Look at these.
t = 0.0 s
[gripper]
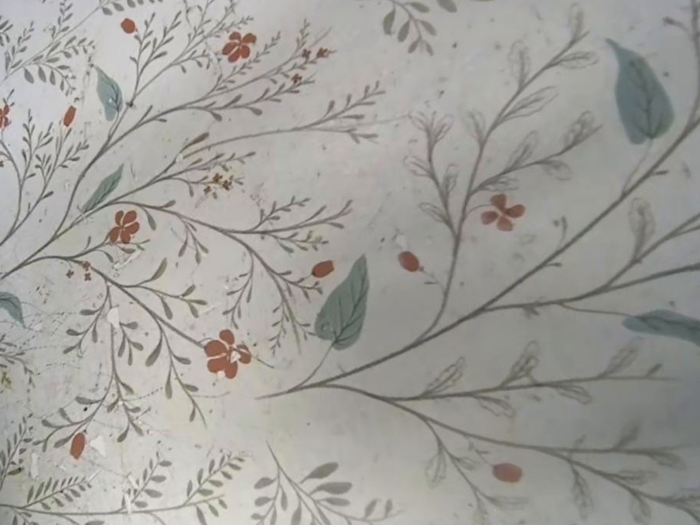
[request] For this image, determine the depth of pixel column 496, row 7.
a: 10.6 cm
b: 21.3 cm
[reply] b
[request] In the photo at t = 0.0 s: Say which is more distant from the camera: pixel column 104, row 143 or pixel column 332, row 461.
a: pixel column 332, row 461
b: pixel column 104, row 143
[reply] b
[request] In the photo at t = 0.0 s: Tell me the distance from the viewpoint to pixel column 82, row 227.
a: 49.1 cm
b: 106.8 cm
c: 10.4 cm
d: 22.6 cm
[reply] d
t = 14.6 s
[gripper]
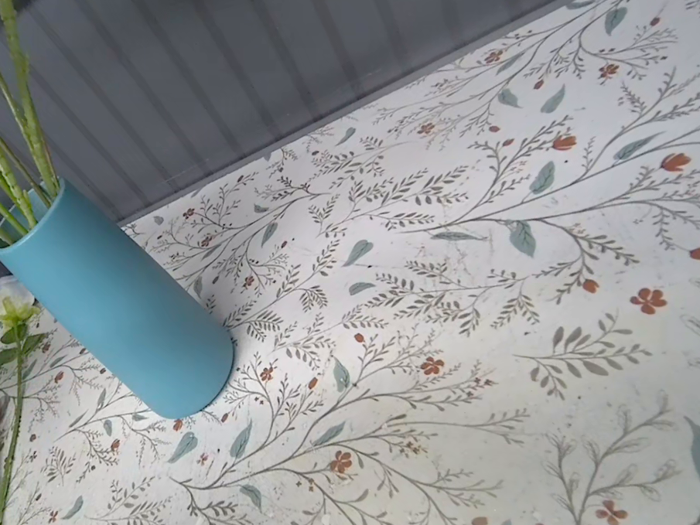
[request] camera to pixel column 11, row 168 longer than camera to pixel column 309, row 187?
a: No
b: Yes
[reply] a
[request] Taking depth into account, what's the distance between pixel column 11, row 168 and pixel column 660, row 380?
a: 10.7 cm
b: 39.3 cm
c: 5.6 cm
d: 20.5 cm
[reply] b
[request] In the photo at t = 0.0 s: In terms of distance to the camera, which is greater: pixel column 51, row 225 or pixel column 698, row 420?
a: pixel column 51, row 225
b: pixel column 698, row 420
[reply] a
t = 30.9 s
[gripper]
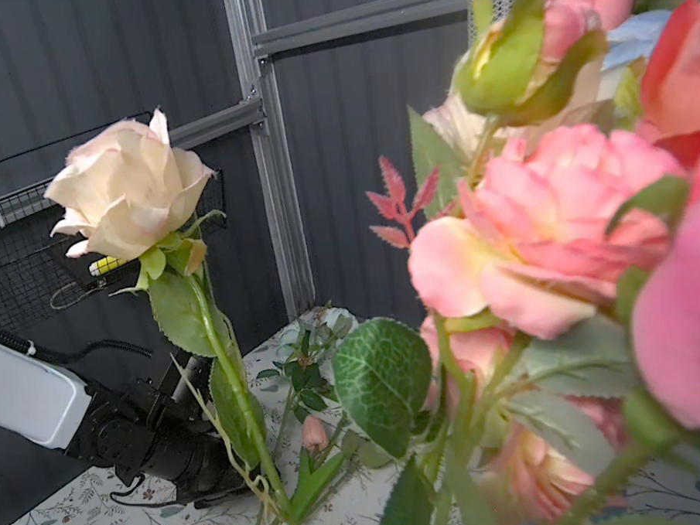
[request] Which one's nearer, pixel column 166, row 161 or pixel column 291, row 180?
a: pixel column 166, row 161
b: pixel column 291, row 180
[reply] a
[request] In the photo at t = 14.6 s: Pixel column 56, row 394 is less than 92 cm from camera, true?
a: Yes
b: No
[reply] a
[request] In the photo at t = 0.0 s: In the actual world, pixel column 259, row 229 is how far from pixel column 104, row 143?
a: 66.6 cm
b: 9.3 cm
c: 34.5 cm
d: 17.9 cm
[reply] b
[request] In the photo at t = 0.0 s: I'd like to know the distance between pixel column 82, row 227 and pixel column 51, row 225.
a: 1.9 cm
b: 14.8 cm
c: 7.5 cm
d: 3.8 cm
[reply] a
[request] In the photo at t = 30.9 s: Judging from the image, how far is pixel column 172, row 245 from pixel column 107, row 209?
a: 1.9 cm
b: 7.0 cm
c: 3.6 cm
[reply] c
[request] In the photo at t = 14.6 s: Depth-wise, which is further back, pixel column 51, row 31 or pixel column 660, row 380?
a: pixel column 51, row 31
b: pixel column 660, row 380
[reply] a
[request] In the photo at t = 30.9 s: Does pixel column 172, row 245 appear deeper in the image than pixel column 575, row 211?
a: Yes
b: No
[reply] a
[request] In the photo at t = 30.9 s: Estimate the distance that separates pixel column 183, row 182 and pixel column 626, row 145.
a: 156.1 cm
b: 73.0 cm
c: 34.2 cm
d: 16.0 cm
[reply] d
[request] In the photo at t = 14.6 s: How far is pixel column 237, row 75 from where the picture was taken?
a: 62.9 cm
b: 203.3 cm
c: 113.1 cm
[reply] a
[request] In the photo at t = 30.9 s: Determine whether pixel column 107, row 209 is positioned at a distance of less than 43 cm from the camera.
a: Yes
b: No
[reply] a
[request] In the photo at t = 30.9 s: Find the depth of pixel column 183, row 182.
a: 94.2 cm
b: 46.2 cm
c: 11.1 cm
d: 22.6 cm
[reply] d
